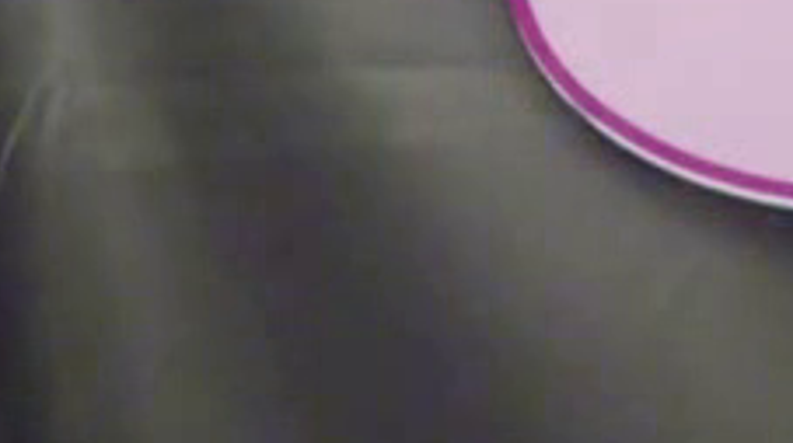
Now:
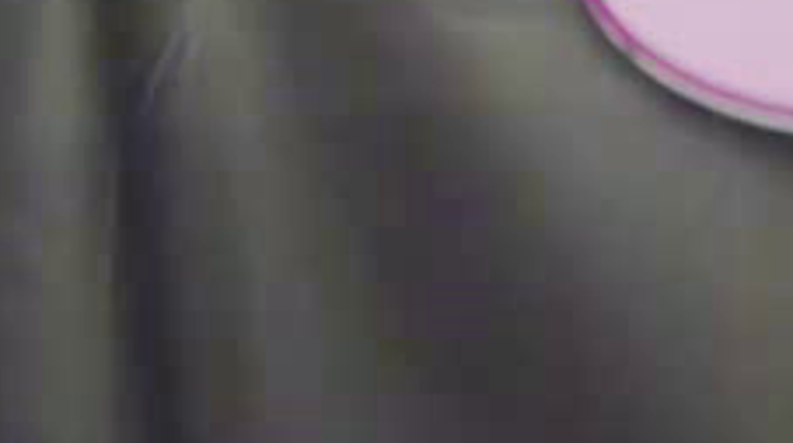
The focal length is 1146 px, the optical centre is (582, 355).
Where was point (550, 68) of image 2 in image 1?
[484, 132]
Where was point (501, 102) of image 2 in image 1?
[424, 178]
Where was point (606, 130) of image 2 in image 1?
[554, 210]
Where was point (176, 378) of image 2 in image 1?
out of view
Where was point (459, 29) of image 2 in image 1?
[371, 86]
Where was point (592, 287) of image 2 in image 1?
[541, 403]
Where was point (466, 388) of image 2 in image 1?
out of view
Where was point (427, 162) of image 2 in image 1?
[336, 252]
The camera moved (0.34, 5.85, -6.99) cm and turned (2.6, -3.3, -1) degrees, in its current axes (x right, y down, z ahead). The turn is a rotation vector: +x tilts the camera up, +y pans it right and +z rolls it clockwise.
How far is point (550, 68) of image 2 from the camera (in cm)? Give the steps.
Same point in image 1: (484, 132)
Lens distortion: too large to triangulate
Depth by eye ≈ 39.1 cm
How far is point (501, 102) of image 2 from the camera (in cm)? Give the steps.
Same point in image 1: (424, 178)
Lens distortion: too large to triangulate
Depth by eye ≈ 39.4 cm
